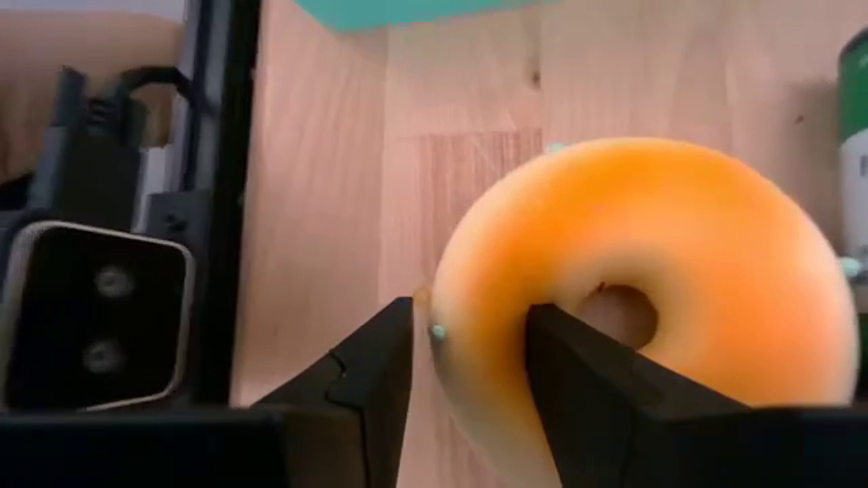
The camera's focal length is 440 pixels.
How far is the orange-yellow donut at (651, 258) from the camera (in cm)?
8.9
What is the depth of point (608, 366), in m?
0.069
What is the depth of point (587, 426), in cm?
7.1
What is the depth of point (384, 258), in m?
0.129
